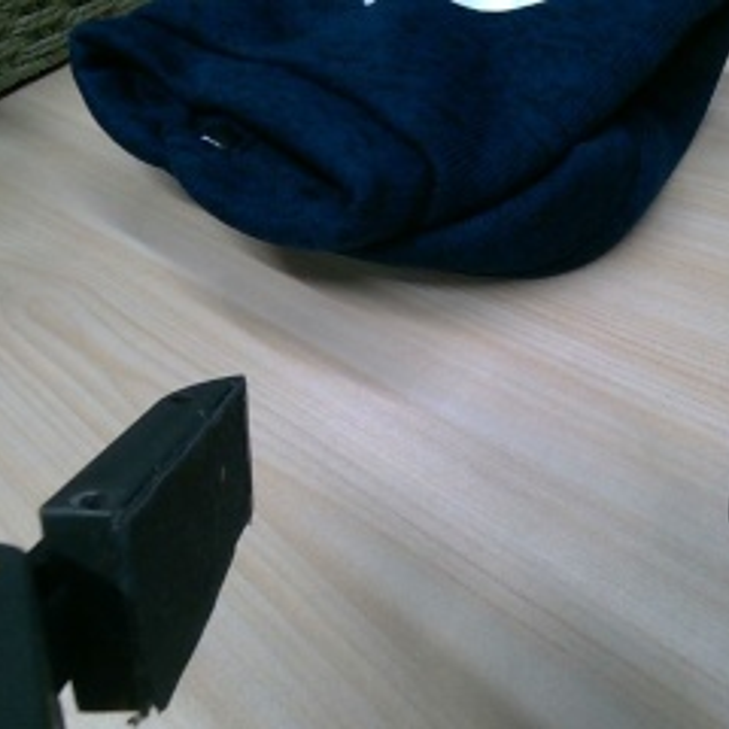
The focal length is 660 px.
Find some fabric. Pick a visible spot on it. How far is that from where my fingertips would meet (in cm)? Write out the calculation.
Where the fingertips would meet: at (479, 403), depth ≈ 11.2 cm
Fabric: at (411, 132), depth ≈ 17.7 cm
Ahead = object depth - fingertip depth = 17.7 - 11.2 = 6.5 cm
Right of the fingertips ≈ -1.3 cm
Down from the fingertips ≈ -6.9 cm
Distance = √(ahead² + right² + down²) = √(6.5² + (-1.3)² + (-6.9)²) = 9.6 cm
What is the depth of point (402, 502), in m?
0.15
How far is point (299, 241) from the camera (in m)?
0.18
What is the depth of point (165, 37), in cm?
23.9
